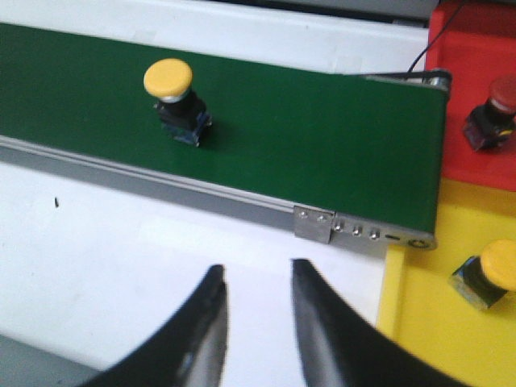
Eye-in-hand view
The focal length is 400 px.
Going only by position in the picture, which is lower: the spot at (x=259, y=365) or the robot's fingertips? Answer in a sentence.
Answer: In the picture, the spot at (x=259, y=365) appears lower than the robot's fingertips.
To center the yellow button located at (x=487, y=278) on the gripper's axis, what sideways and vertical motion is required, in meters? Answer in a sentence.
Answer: The in-plane displacement from the gripper axis to the yellow button located at (x=487, y=278) amounts to 0.167 meters right and 0.098 meters down.
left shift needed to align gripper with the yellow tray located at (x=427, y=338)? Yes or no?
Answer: no
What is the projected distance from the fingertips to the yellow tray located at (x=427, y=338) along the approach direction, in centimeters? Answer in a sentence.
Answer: To be level with the yellow tray located at (x=427, y=338), the gripper must still advance 17.0 centimeters.
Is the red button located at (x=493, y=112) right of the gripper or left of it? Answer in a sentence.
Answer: To center on the red button located at (x=493, y=112), the arm must translate right.
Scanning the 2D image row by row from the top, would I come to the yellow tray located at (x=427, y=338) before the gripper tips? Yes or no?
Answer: No.
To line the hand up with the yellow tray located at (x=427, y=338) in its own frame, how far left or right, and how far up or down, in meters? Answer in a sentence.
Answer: In gripper coordinates, pointing the fingers straight at the yellow tray located at (x=427, y=338) calls for a shift of 0.139 meters right and 0.166 meters down.
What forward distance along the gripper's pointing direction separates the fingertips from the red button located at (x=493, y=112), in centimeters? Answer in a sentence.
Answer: Ignoring sideways offset, the red button located at (x=493, y=112) is ahead of the fingertips along the approach axis by 27.4 centimeters.
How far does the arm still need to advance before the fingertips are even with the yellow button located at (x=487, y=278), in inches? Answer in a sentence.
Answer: The gripper's remaining advance to be level with the yellow button located at (x=487, y=278) is 6.1 inches.
